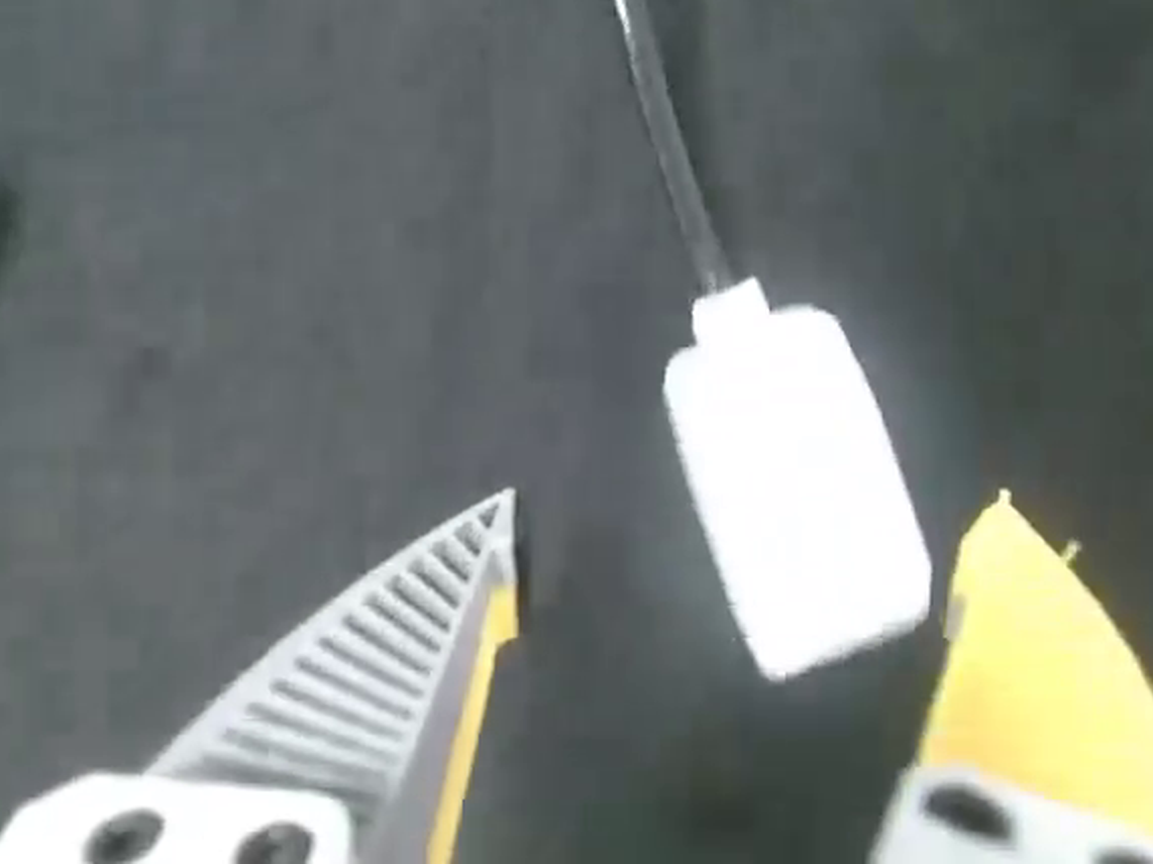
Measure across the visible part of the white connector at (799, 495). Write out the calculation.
Actual size ~ 6.1 cm
Edge pixels: (727, 289), (854, 649)
Size in the image = sqrt((854 - 727)**2 + (649 - 289)**2) = 382 px
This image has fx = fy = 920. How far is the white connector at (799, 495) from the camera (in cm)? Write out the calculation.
Depth = focal length * actual size / size in the image = 920 * 6.1 / 382 = 14.7 cm
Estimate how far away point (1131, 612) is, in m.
0.17
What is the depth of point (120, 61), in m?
0.14
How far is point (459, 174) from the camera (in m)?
0.14
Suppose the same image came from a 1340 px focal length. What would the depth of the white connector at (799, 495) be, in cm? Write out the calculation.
Depth = focal length * actual size / size in the image = 1340 * 6.1 / 382 = 21.4 cm
